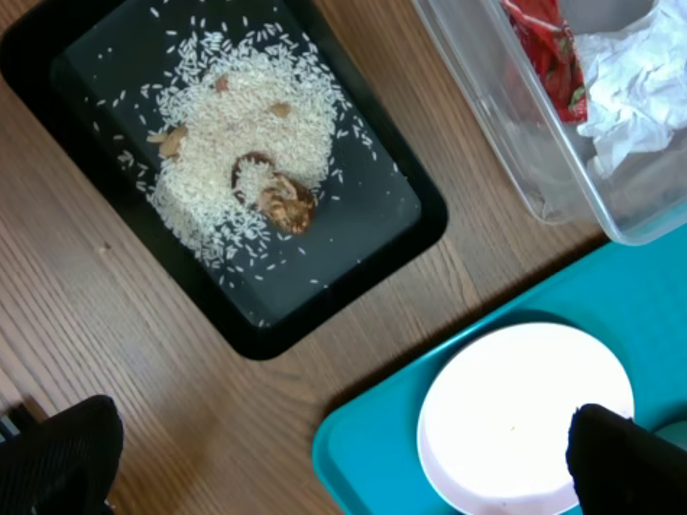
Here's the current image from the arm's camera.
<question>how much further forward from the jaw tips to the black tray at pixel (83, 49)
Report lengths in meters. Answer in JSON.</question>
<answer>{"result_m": 0.280}</answer>
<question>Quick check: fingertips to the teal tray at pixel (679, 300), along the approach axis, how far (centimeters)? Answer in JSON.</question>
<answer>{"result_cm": 27.4}</answer>
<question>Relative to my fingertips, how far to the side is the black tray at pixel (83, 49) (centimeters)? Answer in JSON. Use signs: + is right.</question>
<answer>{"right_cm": -18.3}</answer>
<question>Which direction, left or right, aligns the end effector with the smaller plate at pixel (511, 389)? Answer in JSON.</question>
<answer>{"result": "right"}</answer>
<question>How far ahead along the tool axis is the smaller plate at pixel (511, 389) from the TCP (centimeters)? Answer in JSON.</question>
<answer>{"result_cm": 24.1}</answer>
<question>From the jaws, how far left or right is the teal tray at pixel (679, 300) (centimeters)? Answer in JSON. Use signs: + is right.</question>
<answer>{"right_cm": 28.5}</answer>
